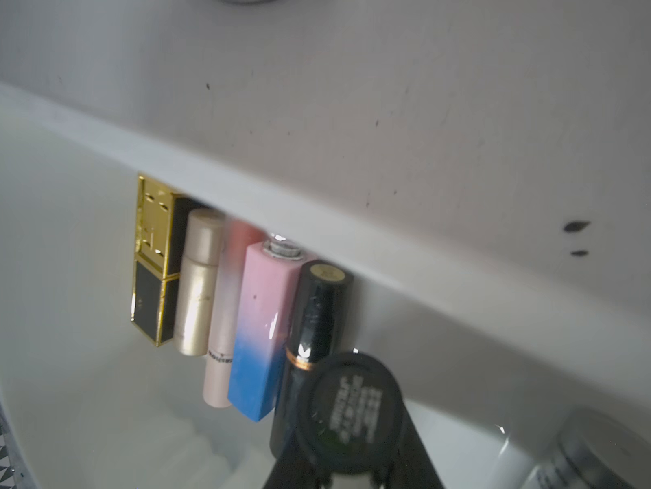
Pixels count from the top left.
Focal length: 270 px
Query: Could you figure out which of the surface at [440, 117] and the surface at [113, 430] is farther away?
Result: the surface at [113, 430]
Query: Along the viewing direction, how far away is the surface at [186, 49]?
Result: around 13.3cm
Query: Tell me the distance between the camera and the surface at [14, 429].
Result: around 12.8cm
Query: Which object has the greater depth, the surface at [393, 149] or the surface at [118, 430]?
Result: the surface at [118, 430]
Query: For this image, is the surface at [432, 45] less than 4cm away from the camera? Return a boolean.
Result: false
